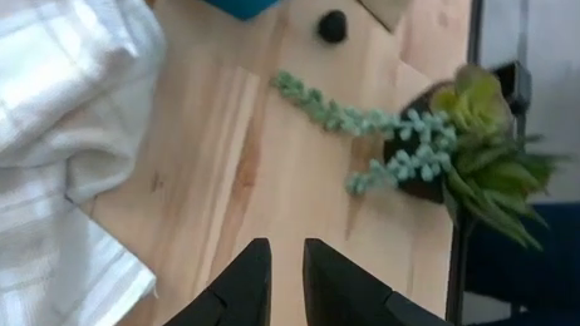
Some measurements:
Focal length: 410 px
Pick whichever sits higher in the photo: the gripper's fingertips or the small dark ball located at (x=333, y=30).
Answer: the small dark ball located at (x=333, y=30)
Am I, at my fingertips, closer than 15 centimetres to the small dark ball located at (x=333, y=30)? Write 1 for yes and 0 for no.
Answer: 0
